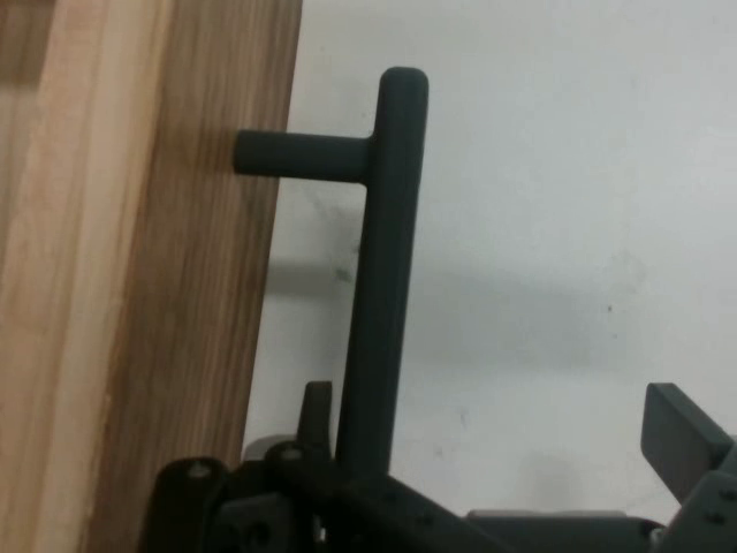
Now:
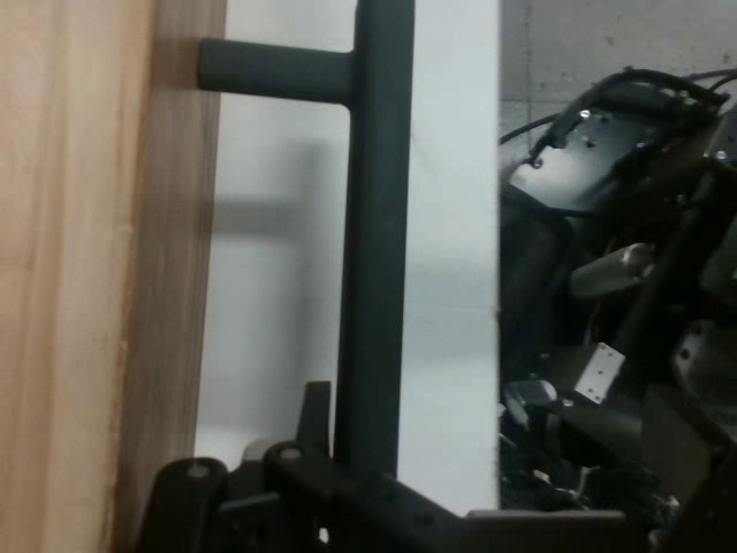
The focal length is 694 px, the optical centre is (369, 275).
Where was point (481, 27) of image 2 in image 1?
out of view
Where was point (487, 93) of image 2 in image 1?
out of view
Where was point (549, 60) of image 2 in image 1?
out of view
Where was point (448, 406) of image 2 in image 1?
out of view
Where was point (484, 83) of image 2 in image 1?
out of view
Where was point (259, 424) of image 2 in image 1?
out of view
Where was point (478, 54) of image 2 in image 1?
out of view
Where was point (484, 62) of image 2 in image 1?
out of view
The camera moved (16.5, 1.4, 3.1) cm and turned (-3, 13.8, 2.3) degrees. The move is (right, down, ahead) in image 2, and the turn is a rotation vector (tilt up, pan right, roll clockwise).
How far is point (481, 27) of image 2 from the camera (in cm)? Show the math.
Match in image 1: out of view, so can't triangulate
Estimated depth ≈ 26.7 cm
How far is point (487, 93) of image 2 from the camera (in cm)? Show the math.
Match in image 1: out of view, so can't triangulate
Estimated depth ≈ 26.3 cm
